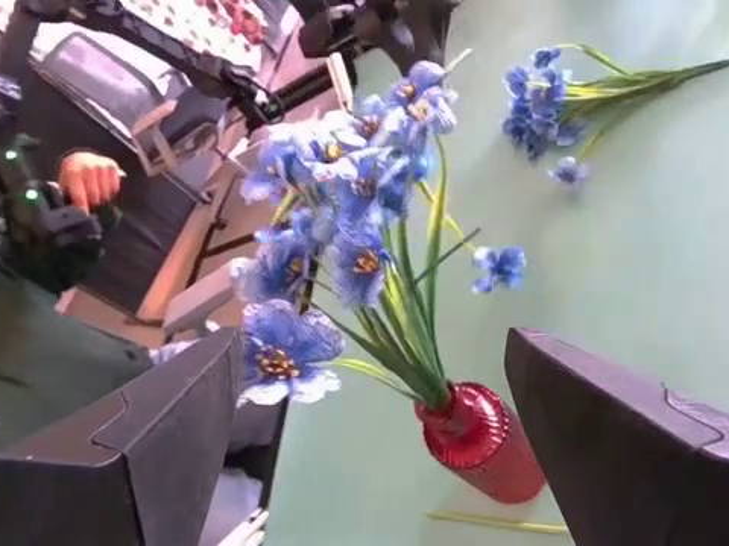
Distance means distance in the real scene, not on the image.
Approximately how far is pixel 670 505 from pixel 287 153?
150 mm

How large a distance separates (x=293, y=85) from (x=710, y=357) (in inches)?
34.68

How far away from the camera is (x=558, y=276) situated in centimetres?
44.4

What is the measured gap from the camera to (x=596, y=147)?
0.501 m

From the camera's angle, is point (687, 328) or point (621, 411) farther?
point (687, 328)

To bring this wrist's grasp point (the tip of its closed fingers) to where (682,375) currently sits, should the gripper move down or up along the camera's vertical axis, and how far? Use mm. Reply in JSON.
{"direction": "down", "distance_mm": 53}

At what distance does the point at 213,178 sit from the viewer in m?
3.148

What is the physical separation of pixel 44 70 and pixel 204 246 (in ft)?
3.921

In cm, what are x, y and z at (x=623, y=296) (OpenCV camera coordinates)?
(20.6, 1.9, 40.2)

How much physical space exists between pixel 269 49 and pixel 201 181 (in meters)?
1.391

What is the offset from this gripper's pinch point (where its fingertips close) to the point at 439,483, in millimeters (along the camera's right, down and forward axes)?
(55, 151, 289)

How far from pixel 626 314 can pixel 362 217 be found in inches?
11.90

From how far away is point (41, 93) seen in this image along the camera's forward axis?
88.96 inches

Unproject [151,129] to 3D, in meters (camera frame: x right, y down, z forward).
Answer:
(-1.021, -0.687, 2.286)

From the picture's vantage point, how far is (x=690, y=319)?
36.6cm

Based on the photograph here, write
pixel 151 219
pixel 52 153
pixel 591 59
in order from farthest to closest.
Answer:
pixel 151 219
pixel 52 153
pixel 591 59

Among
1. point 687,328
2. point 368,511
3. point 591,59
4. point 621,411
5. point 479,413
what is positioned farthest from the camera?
point 591,59

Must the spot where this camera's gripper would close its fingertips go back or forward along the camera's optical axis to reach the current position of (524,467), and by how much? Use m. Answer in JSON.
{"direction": "forward", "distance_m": 0.220}

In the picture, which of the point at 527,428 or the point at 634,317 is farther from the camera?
the point at 634,317

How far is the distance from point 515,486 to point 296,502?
22.1 centimetres

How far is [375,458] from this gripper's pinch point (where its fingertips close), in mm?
364

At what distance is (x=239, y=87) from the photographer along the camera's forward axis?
0.960 meters

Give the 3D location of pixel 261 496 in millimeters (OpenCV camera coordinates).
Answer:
(-102, 222, 485)

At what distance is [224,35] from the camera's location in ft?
11.480

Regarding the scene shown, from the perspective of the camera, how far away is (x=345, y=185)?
0.174 meters

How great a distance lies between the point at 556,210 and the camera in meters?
0.487
